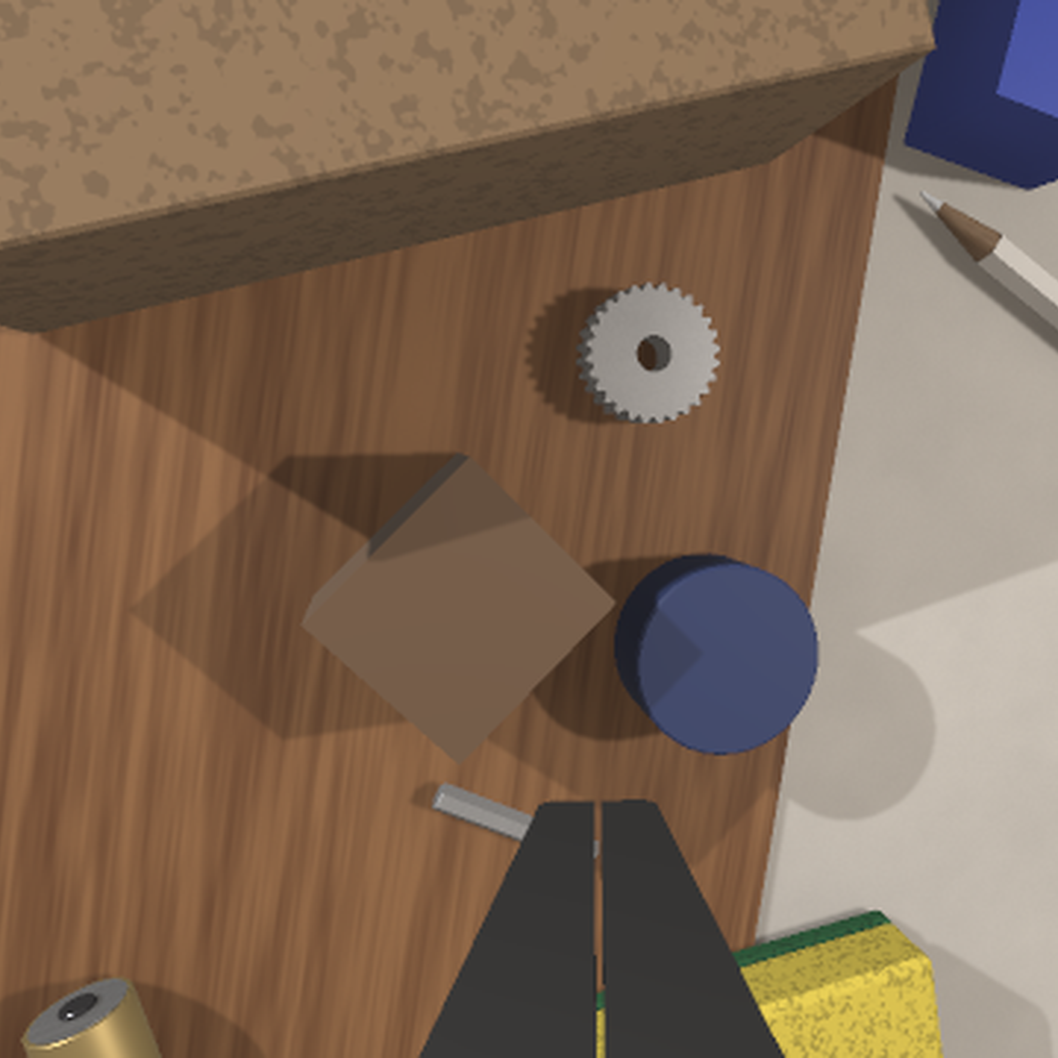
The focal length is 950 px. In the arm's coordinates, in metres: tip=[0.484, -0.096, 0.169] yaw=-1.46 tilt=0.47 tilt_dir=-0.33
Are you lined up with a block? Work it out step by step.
Block: at (456, 606)
Going straight down, the gripper lands at: (514, 662)
Gap right in the picture ≈ -0.011 m
Gap up in the picture ≈ 0.011 m
Picture right, in the arm's axes = (cos(yaw), sin(yaw)) = (cos(-1.46), sin(-1.46)) = (0.111, -0.994)
Picture up, in the arm's axes = (-sin(yaw), cos(yaw)) = (0.994, 0.111)
Move = gap right · picture right + gap up · picture up = -0.011 · (0.111, -0.994) + 0.011 · (0.994, 0.111) = (0.010, 0.012) m
Target = tip + move = (0.484, -0.096) + (0.010, 0.012) = (0.494, -0.084) m
Length of the move = √(0.010² + 0.012²) = 0.016 m
Lined up (within 0.02 m)? 0.016 < 0.02, so yes
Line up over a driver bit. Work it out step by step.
Driver bit: at (483, 812)
Going straight down, the gripper lands at: (514, 662)
Gap right in the picture ≈ -0.005 m
Gap up in the picture ≈ -0.042 m
Picture right, in the arm's axes = (cos(yaw), sin(yaw)) = (cos(-1.46), sin(-1.46)) = (0.111, -0.994)
Picture up, in the arm's axes = (-sin(yaw), cos(yaw)) = (0.994, 0.111)
Move = gap right · picture right + gap up · picture up = -0.005 · (0.111, -0.994) + (-0.042) · (0.994, 0.111) = (-0.042, 0.000) m
Target = tip + move = (0.484, -0.096) + (-0.042, 0.000) = (0.442, -0.096) m
Length of the move = √((-0.042)² + 0.000²) = 0.042 m
Already lined up (within 0.02 m)? 0.042 ≥ 0.02, so no
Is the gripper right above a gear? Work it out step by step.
Gear: at (671, 345)
Going straight down, the gripper lands at: (514, 662)
Gap right in the picture ≈ 0.039 m
Gap up in the picture ≈ 0.063 m
Picture right, in the arm's axes = (cos(yaw), sin(yaw)) = (cos(-1.46), sin(-1.46)) = (0.111, -0.994)
Picture up, in the arm's axes = (-sin(yaw), cos(yaw)) = (0.994, 0.111)
Move = gap right · picture right + gap up · picture up = 0.039 · (0.111, -0.994) + 0.063 · (0.994, 0.111) = (0.067, -0.032) m
Target = tip + move = (0.484, -0.096) + (0.067, -0.032) = (0.551, -0.128) m
Length of the move = √(0.067² + (-0.032)²) = 0.074 m
Lined up (within 0.02 m)? 0.074 ≥ 0.02, so no
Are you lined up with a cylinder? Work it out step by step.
Cylinder: at (715, 653)
Going straight down, the gripper lands at: (514, 662)
Gap right in the picture ≈ 0.046 m
Gap up in the picture ≈ -0.004 m
Picture right, in the arm's axes = (cos(yaw), sin(yaw)) = (cos(-1.46), sin(-1.46)) = (0.111, -0.994)
Picture up, in the arm's axes = (-sin(yaw), cos(yaw)) = (0.994, 0.111)
Move = gap right · picture right + gap up · picture up = 0.046 · (0.111, -0.994) + (-0.004) · (0.994, 0.111) = (0.001, -0.046) m
Target = tip + move = (0.484, -0.096) + (0.001, -0.046) = (0.485, -0.142) m
Length of the move = √(0.001² + (-0.046)²) = 0.046 m
Lined up (within 0.02 m)? 0.046 ≥ 0.02, so no
